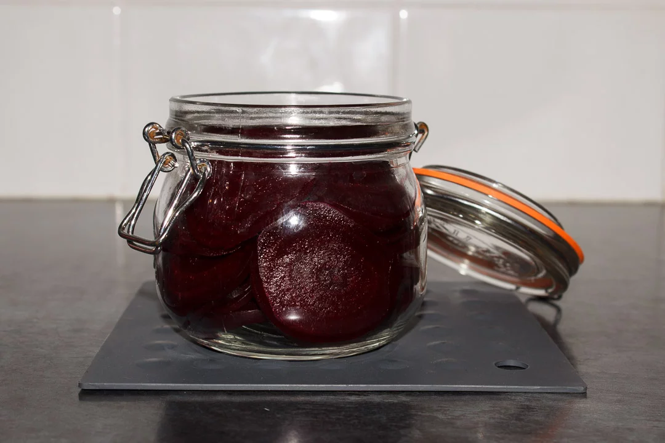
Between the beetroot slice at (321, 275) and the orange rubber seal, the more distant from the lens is the orange rubber seal.
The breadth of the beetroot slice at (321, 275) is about 5.4 cm.
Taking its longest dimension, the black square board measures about 18.3 cm.
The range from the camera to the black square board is 44.2 cm.
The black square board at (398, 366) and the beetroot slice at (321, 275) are 5.2 cm apart.
